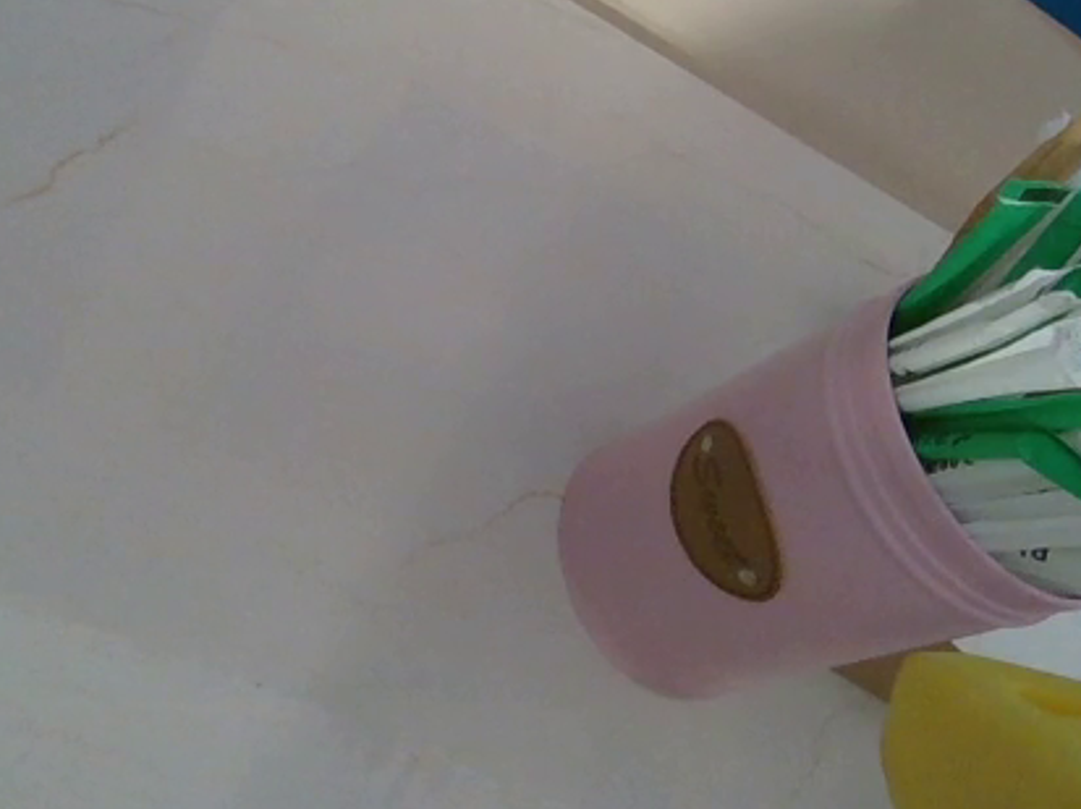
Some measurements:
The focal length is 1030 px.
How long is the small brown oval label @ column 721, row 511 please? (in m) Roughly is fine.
Probably 0.05 m.
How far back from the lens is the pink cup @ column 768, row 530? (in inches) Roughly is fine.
12 in.
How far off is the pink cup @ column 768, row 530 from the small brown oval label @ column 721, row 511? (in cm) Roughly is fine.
Best guess: 2 cm.
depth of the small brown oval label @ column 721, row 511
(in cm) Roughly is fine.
Somewhere near 32 cm.
